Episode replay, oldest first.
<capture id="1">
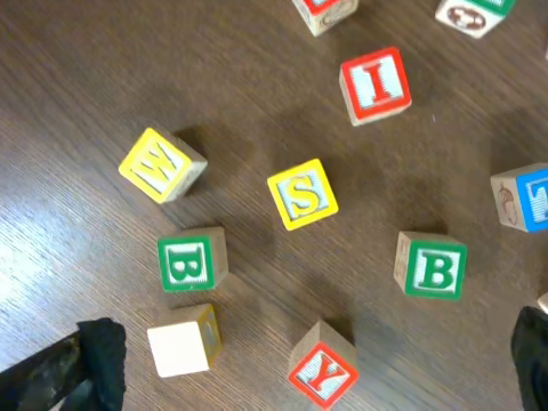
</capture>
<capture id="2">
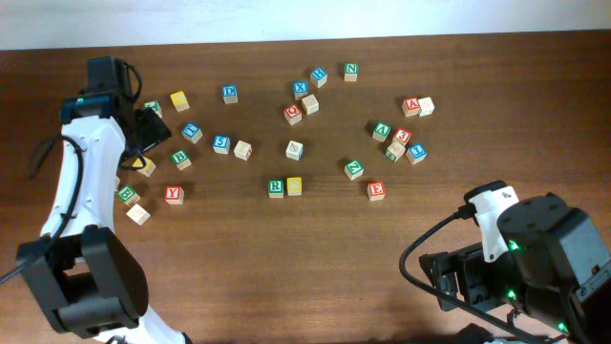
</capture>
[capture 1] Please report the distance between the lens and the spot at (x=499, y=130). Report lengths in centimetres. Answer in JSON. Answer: {"estimate_cm": 21.0}
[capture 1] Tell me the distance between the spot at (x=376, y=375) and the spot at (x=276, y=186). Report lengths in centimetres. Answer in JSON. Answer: {"estimate_cm": 14.0}
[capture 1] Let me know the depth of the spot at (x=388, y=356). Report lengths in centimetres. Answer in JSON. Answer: {"estimate_cm": 23.1}
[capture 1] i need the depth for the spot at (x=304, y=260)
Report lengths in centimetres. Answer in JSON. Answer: {"estimate_cm": 23.4}
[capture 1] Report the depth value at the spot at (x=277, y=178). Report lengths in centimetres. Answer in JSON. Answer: {"estimate_cm": 20.1}
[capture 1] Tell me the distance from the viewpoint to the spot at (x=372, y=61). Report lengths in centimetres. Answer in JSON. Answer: {"estimate_cm": 18.8}
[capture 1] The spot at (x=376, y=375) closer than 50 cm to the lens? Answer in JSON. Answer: {"estimate": true}
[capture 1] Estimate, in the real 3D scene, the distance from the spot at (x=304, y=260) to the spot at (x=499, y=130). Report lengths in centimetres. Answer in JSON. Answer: {"estimate_cm": 14.3}
